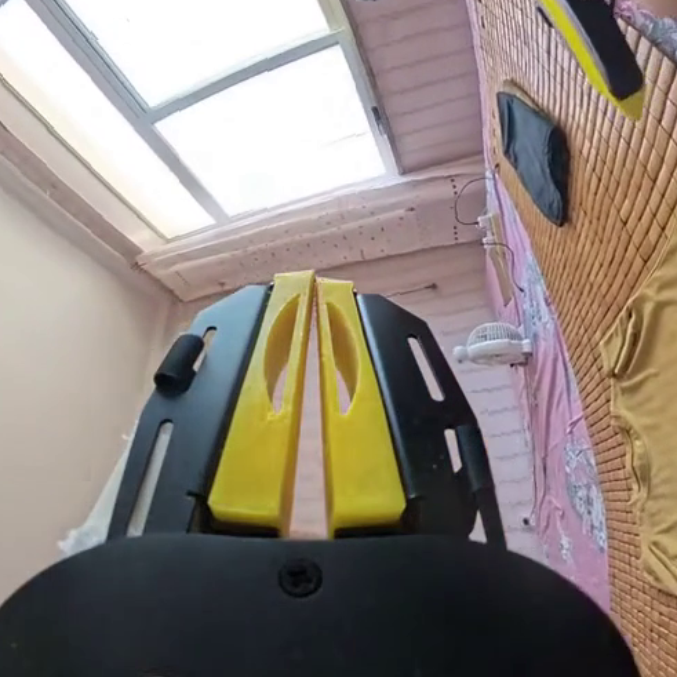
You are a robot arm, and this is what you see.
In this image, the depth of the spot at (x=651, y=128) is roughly 0.45 m.
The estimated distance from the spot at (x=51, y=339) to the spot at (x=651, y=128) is 3.84 m.
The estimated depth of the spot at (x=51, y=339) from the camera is 2.83 m.
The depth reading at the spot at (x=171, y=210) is 3.54 m.
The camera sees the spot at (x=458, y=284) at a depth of 3.10 m.
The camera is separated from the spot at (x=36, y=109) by 2.26 m.
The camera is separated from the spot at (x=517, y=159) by 1.15 m.
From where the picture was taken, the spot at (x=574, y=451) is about 1.35 m away.
